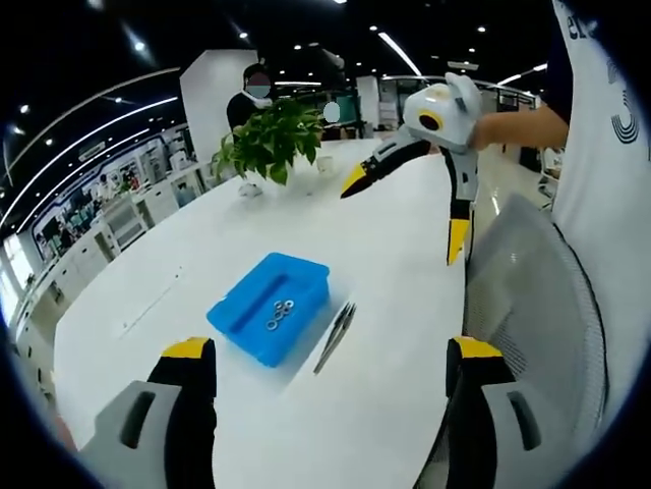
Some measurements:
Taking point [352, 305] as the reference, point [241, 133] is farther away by 0.293 m.
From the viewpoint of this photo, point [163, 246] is 0.599 m away.
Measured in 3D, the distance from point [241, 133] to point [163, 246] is 0.481 m.
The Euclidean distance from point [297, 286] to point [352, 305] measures 0.105 m.
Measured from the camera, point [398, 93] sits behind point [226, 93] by 2.191 m.
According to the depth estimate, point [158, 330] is 0.303 m from the camera.
